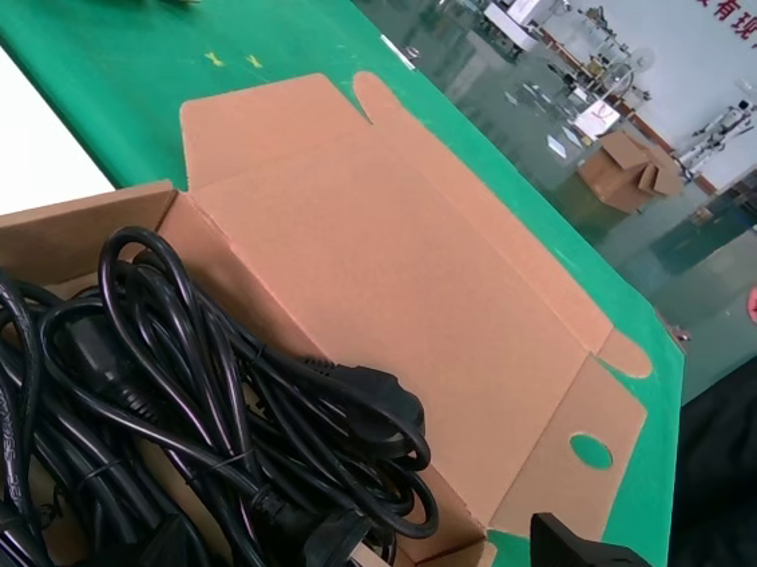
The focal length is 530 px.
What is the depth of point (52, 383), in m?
0.188
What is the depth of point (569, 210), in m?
3.153
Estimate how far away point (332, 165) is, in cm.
34.3
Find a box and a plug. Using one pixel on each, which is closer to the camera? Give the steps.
Box: at (627, 173), depth: about 317.1 cm
Plug: at (377, 437), depth: about 21.9 cm
Comparison: 21.9 < 317.1
Closer to the camera: plug
